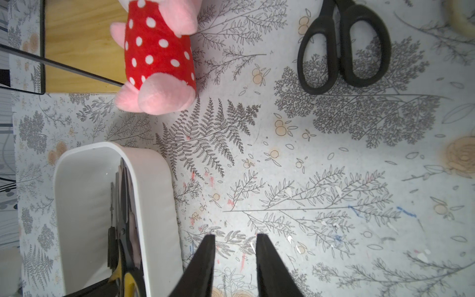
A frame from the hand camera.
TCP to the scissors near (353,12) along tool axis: 0.117m
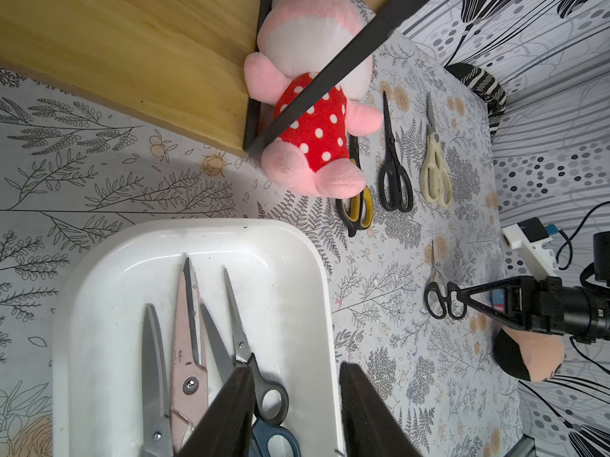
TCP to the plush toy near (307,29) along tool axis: 0.204m
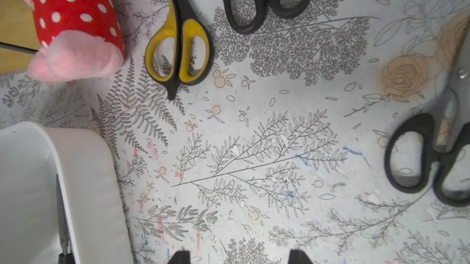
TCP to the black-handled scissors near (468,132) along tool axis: 0.066m
